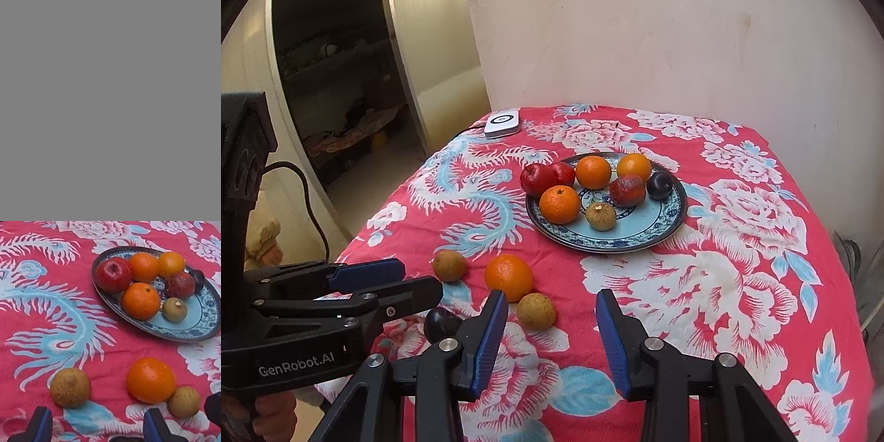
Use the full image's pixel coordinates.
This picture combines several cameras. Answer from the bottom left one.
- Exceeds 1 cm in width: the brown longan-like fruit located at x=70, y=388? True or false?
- True.
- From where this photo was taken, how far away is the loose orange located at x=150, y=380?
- 16.0 cm.
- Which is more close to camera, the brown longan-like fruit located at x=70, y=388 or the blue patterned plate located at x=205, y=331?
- The brown longan-like fruit.
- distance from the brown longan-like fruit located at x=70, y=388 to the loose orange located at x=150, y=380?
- 5.2 cm.
